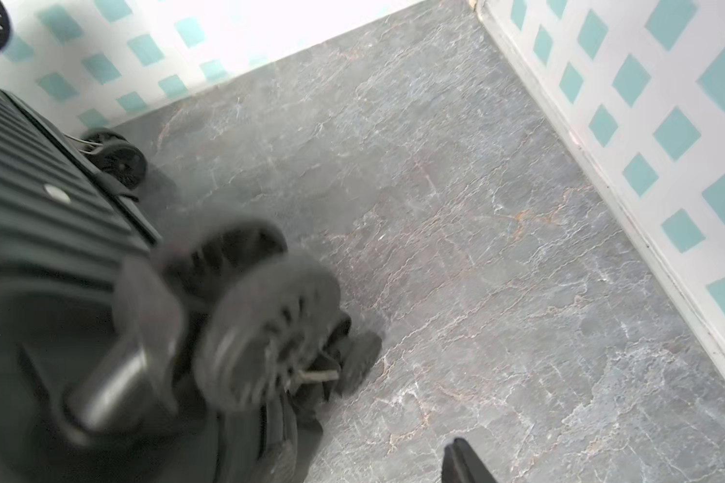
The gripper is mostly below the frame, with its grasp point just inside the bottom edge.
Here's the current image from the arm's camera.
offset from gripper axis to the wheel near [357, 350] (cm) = left 1.1, down 8.2
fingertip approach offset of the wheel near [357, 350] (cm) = 15.9
